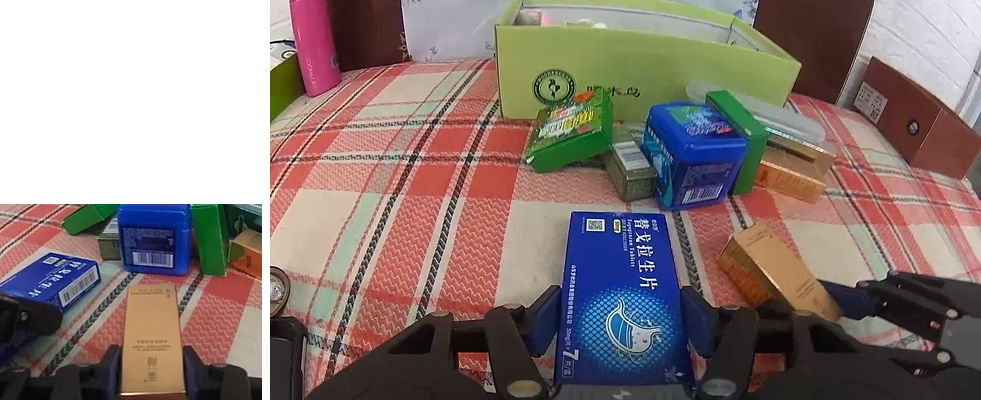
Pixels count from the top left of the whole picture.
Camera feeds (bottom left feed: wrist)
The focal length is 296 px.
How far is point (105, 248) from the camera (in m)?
0.251
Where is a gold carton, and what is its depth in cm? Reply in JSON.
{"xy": [152, 345], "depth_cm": 13.3}
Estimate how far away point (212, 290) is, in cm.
21.9
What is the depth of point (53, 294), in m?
0.187
